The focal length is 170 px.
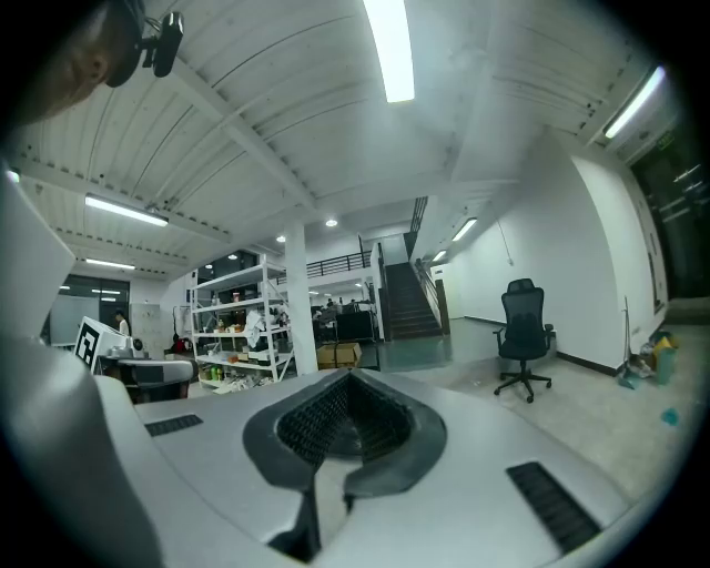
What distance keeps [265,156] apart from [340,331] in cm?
348.9

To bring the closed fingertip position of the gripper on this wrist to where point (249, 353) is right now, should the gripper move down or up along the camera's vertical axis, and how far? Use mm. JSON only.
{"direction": "down", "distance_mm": 803}

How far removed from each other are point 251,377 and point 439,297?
416.1 cm

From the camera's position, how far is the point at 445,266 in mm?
5445

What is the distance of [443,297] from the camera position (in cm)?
363.0

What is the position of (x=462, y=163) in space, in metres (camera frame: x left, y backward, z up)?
(-1.350, -1.514, 1.522)

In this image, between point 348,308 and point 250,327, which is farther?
point 348,308

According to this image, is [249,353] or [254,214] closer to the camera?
[249,353]

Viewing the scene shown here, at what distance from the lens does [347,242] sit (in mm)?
8352

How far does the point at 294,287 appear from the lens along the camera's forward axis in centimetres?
236.7

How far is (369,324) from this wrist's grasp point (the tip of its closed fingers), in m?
3.614

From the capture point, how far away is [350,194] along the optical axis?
2287 millimetres

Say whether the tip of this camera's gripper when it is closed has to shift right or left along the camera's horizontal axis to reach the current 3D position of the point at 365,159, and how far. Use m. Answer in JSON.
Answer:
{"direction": "right", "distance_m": 0.198}

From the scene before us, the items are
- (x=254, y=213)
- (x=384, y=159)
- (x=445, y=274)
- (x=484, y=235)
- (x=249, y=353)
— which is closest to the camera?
(x=384, y=159)

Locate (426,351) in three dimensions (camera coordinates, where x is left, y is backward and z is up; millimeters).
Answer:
(-1346, -2700, -1075)

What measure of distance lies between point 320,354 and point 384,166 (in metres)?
2.884

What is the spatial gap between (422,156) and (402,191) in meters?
0.534

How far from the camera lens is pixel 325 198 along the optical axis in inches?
93.08

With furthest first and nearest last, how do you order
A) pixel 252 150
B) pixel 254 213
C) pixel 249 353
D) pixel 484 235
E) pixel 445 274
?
pixel 445 274
pixel 484 235
pixel 254 213
pixel 249 353
pixel 252 150

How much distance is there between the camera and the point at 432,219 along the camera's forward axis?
10.494 ft

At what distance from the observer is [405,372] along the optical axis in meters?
2.004

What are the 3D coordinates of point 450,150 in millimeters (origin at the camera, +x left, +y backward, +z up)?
(-1238, -1518, 1712)

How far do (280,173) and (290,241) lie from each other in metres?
1.058

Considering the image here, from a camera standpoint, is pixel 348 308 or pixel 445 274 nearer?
pixel 348 308

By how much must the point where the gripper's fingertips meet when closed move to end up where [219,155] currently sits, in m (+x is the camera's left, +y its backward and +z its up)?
(1.406, -1.137, 1.505)

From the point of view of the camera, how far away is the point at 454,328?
3.891 meters

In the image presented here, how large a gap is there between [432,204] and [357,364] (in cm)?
322.2
